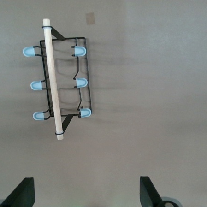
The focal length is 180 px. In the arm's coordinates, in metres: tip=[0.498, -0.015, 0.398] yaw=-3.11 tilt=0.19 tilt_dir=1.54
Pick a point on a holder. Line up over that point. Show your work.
Holder: pixel (54, 78)
Going straight down, the gripper lands at: (97, 97)
Offset right in the picture: about -0.082 m
Offset up in the picture: about 0.075 m
Picture right, in the arm's axes = (cos(yaw), sin(yaw)) = (cos(-3.11), sin(-3.11)) = (-1.000, -0.032)
Picture up, in the arm's axes = (-sin(yaw), cos(yaw)) = (0.032, -1.000)
Move = offset right * picture right + offset up * picture up = -0.082 * (-1.000, -0.032) + 0.075 * (0.032, -1.000) = (0.084, -0.072) m
New position = tip + move = (0.498, -0.015) + (0.084, -0.072) = (0.582, -0.087) m
Length of the move = sqrt(0.084^2 + (-0.072)^2) = 0.111 m
Lined up before the move (within 0.02 m)? 0.111 >= 0.02, so no
